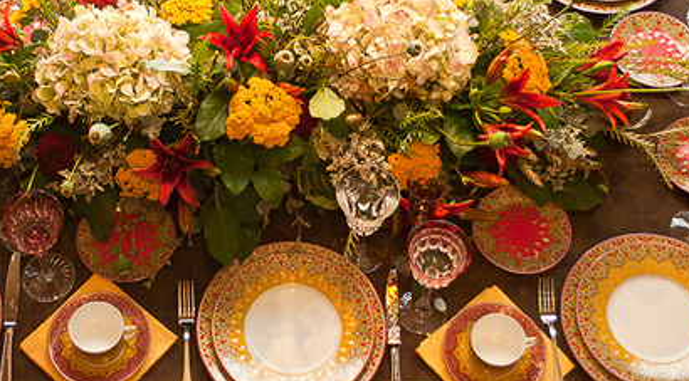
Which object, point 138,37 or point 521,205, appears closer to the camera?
point 138,37

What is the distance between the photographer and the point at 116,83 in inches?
59.4

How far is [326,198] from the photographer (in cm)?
174

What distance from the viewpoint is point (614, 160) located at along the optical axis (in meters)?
1.96

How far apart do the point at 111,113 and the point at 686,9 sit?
142cm

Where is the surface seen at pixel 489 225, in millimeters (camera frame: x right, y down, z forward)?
(310, 76, 1848)

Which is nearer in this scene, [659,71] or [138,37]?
[138,37]

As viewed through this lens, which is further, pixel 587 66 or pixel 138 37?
pixel 587 66

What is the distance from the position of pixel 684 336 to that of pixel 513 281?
0.35m

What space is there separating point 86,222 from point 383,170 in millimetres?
637

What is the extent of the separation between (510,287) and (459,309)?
0.40 feet

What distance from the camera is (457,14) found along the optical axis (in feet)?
5.39

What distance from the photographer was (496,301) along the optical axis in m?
1.78

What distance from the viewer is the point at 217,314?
66.5 inches

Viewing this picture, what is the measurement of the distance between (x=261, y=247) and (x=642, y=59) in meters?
1.00

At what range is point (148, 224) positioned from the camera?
1.75 metres

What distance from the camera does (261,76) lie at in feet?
5.32

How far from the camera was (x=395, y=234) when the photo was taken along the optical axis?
1.82 metres

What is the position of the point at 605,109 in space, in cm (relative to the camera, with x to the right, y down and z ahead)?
(54, -17, 182)

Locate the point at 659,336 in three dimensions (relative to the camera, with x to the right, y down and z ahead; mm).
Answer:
(635, 297, 1781)

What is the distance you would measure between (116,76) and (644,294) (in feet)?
3.83
